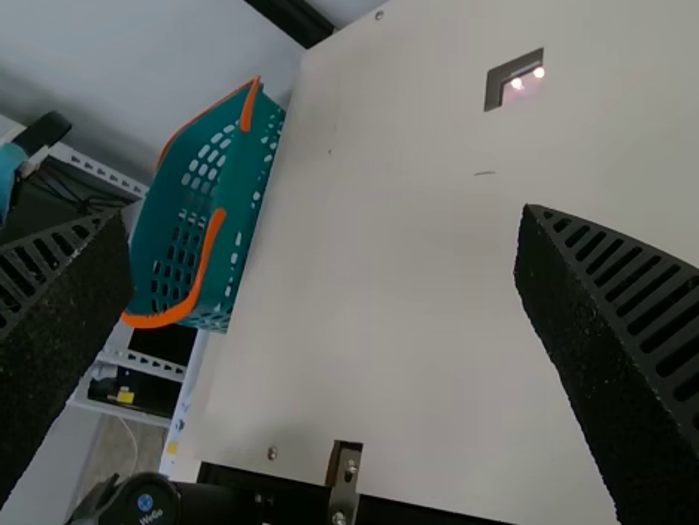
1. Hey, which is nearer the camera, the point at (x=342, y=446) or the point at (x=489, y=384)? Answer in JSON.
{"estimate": "point at (x=489, y=384)"}
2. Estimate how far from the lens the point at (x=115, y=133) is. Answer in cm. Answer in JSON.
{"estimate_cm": 135.9}
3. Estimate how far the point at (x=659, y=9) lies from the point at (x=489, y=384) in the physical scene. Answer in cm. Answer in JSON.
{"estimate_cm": 32.8}
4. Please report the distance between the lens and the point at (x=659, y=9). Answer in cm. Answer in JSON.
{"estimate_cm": 45.3}
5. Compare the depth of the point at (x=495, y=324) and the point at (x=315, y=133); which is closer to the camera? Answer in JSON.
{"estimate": "point at (x=495, y=324)"}
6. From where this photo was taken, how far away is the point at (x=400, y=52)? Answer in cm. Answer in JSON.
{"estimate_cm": 70.1}
